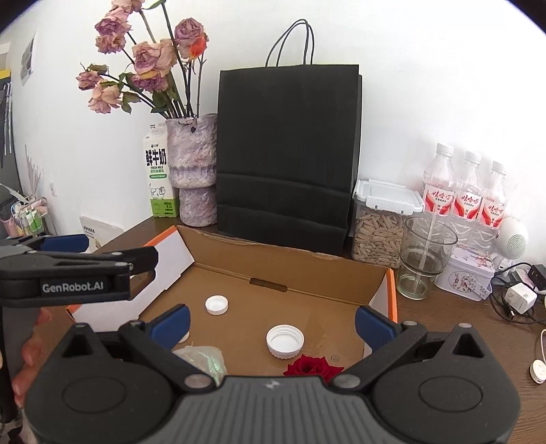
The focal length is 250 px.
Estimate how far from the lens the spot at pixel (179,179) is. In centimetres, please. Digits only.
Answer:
47.9
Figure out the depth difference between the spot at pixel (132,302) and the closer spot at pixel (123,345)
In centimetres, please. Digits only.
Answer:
22.2
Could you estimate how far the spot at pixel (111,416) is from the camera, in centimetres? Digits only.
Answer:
3.7
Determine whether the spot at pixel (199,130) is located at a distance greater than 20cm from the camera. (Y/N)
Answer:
Y
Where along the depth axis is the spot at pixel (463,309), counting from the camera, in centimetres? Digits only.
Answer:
31.6
